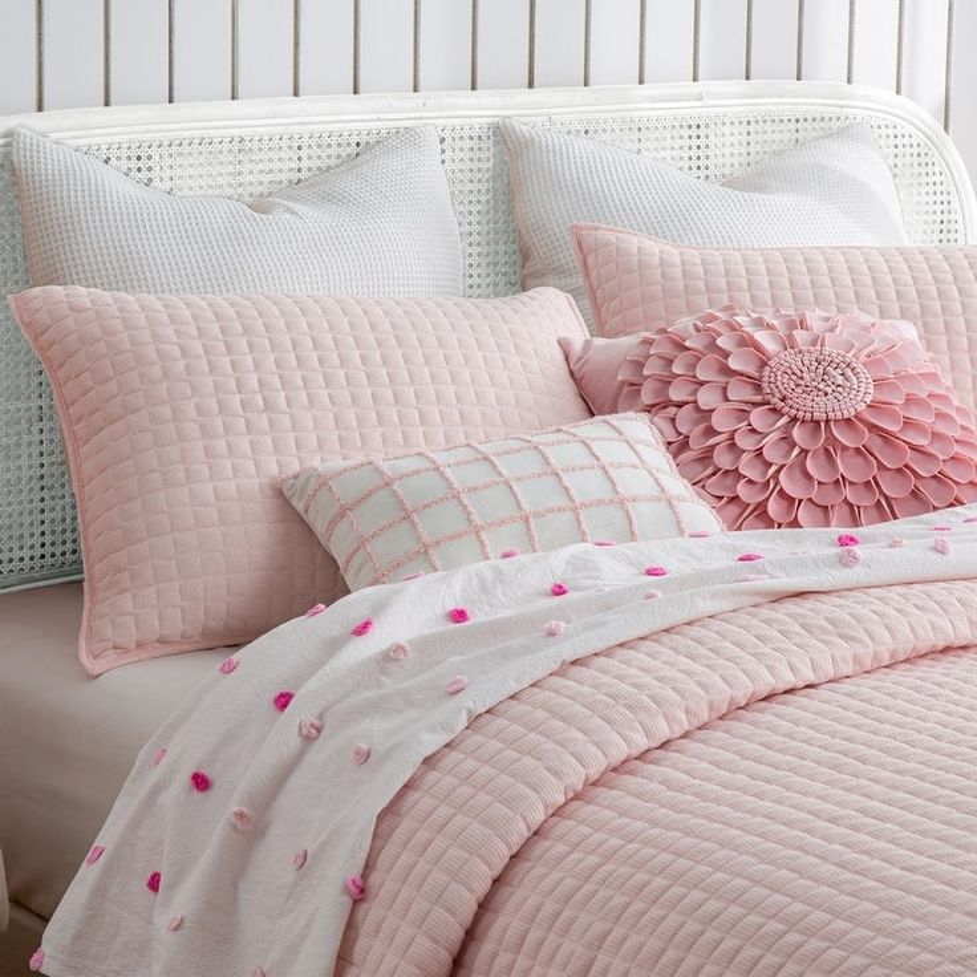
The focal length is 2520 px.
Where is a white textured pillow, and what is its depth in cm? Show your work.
Pixel: (244, 239)
Edges: (25, 223), (455, 231)
Size in pixels = sqrt((455 - 25)**2 + (231 - 223)**2) = 430 px
Physical size ~ 58.6 cm
Distance = focal length * physical size / size in pixels = 2520 * 58.6 / 430 = 343.4 cm
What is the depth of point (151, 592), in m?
3.016
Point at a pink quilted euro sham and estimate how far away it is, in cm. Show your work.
Pixel: (254, 425)
Edges: (78, 509), (572, 309)
Size in pixels = sqrt((572 - 78)**2 + (509 - 309)**2) = 533 px
Physical size ~ 65.4 cm
Distance = focal length * physical size / size in pixels = 2520 * 65.4 / 533 = 309.2 cm
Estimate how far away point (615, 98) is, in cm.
399.3
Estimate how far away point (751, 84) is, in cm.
413.3
